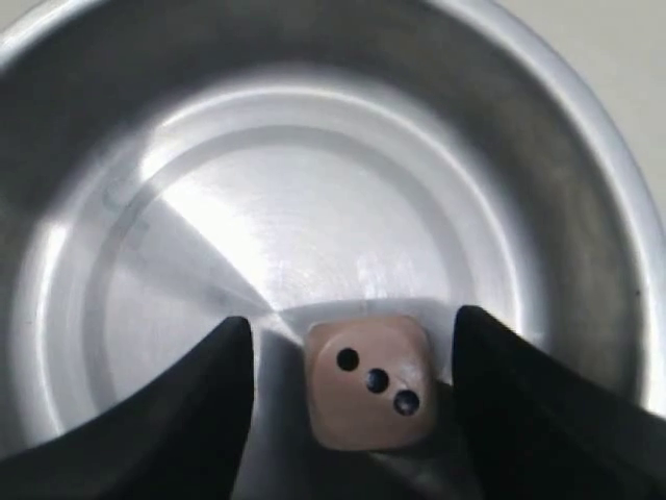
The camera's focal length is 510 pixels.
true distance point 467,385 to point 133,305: 4 inches
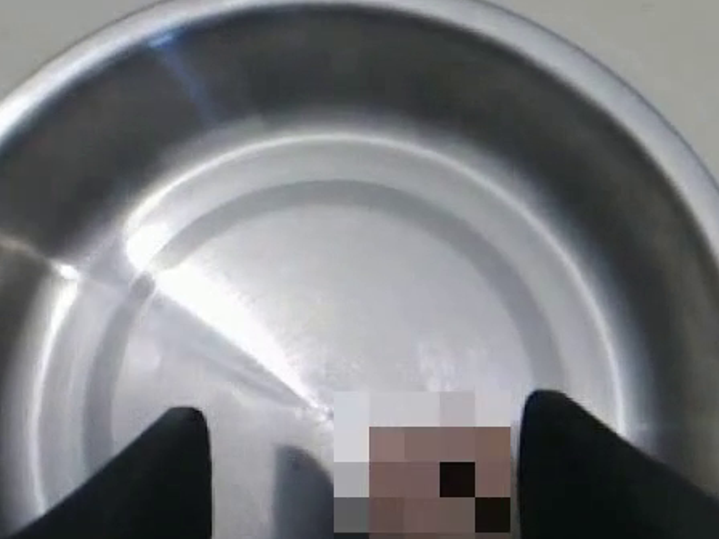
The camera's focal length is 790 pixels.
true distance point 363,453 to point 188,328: 2 inches
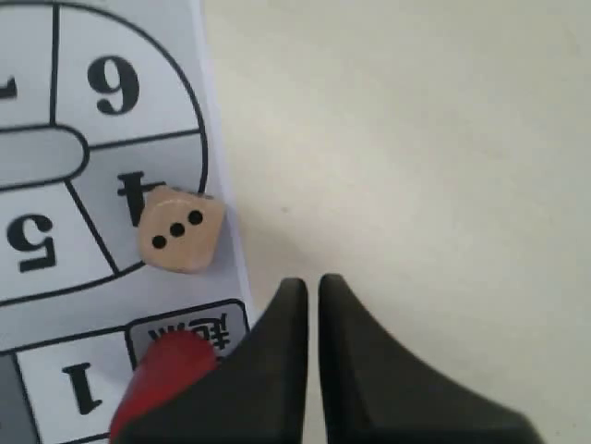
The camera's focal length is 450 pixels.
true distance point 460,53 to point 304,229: 4 inches
